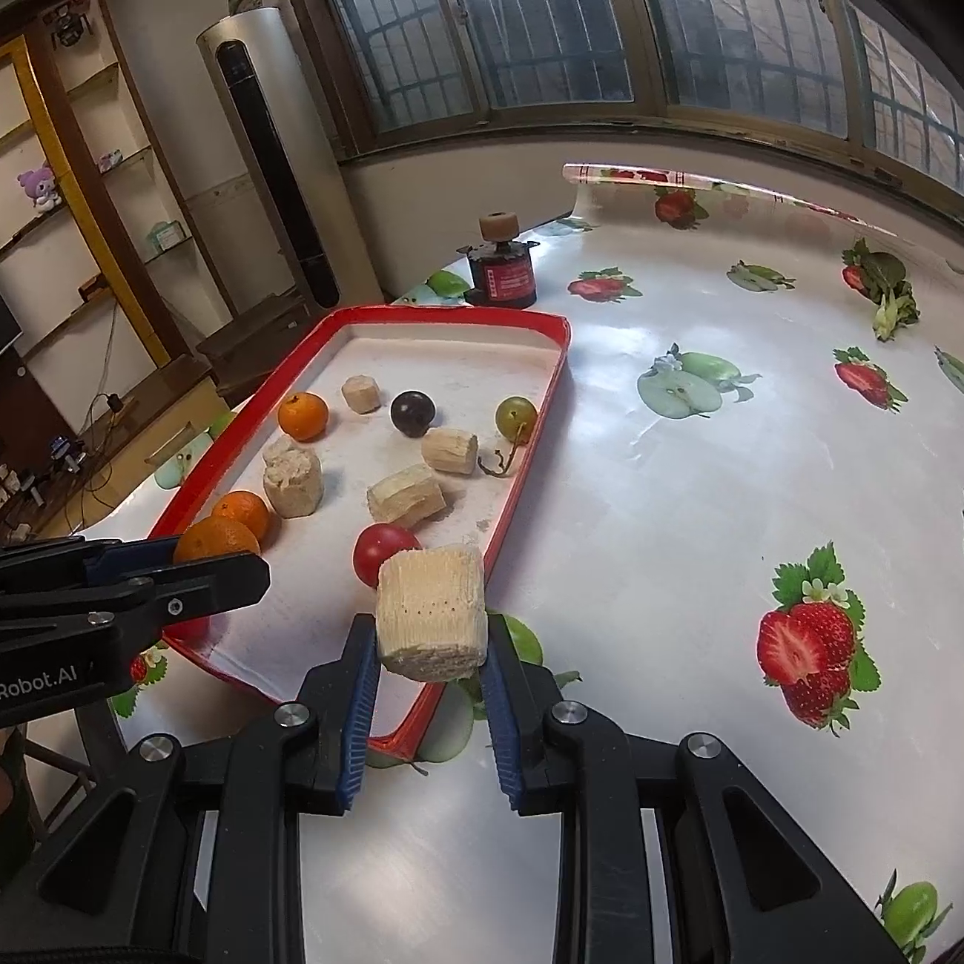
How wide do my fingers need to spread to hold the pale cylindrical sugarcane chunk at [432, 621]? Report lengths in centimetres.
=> Close to 2.7 centimetres.
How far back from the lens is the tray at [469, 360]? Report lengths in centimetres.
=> It's 32.9 centimetres away.
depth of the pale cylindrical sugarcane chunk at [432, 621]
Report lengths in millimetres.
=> It's about 108 millimetres away.
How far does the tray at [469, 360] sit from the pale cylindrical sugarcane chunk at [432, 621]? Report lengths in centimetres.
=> About 26.4 centimetres, straight-line.
